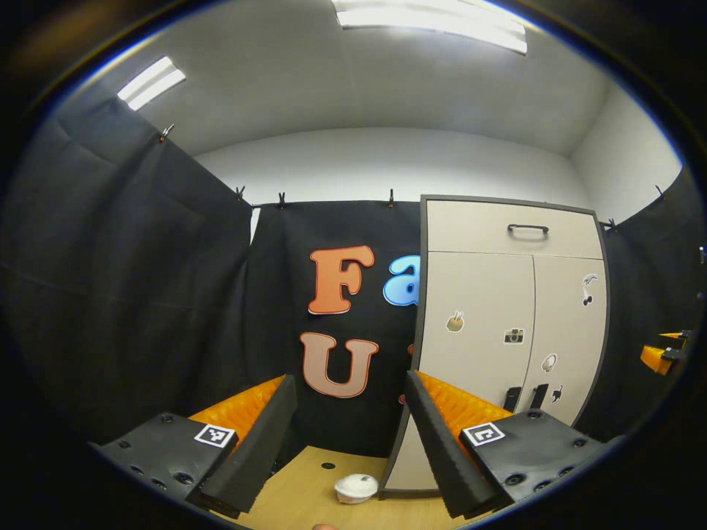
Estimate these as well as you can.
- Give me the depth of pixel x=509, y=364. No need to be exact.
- It's about 41 cm away.
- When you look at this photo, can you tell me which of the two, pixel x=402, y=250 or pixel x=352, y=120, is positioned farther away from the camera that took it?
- The farther one is pixel x=352, y=120.
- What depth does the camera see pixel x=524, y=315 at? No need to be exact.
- 43 cm, roughly.
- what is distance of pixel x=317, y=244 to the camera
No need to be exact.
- The depth is 107 cm.
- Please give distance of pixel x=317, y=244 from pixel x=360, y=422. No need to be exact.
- I'd say 94 cm.
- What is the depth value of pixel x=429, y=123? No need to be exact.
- Maybe 176 cm.
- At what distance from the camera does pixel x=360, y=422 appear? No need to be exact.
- I'd estimate 82 cm.
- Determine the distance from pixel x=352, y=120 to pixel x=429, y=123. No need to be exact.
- About 73 cm apart.
